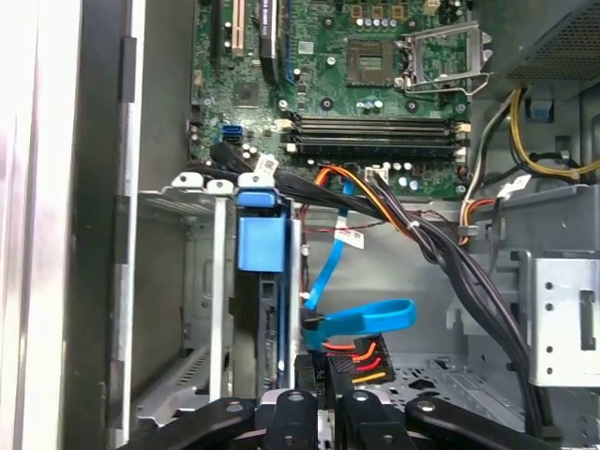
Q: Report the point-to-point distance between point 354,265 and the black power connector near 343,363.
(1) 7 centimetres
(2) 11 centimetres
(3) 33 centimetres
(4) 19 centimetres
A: (4)
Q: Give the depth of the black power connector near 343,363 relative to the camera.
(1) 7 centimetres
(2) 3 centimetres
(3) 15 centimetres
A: (3)
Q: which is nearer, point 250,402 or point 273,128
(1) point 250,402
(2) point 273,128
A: (1)
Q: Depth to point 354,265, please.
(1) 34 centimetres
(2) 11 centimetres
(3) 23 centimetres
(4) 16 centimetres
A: (1)
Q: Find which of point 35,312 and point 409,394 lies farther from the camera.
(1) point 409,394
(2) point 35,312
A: (2)
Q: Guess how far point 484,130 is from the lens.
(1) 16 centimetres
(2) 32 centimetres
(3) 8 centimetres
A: (2)
